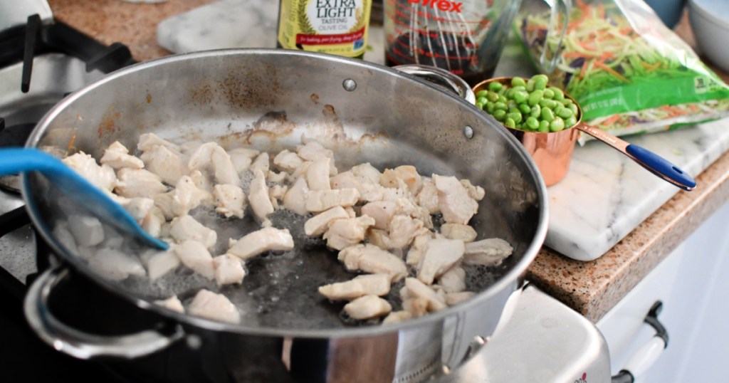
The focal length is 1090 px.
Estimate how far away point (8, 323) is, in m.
0.725
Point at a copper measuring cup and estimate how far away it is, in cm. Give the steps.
Location: (565, 141)
Edges: (473, 90), (694, 180)
Size in the image = sqrt((694 - 473)^2 + (180 - 90)^2) = 239 px
Real size: about 19.1 cm
Depth = focal length * real size / size in the image = 1090 * 19.1 / 239 = 87.1 cm
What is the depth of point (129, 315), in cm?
59.6
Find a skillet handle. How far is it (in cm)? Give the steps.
Location: (82, 339)
Edges: (24, 303), (162, 349)
Size in the image = sqrt((162 - 24)^2 + (349 - 303)^2) = 145 px
Real size: about 7.6 cm
Depth = focal length * real size / size in the image = 1090 * 7.6 / 145 = 57.1 cm
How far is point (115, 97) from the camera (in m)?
0.829
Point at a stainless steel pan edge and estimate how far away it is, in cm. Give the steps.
Location: (408, 327)
Edges: (30, 144), (522, 275)
Size in the image = sqrt((522 - 30)^2 + (275 - 144)^2) = 509 px
Real size: about 29.2 cm
Depth = focal length * real size / size in the image = 1090 * 29.2 / 509 = 62.5 cm
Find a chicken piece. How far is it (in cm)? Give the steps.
Location: (357, 287)
Edges: (320, 293), (389, 282)
Size in the image = sqrt((389 - 320)^2 + (293 - 282)^2) = 70 px
Real size: about 4.7 cm
Depth = focal length * real size / size in the image = 1090 * 4.7 / 70 = 73.2 cm
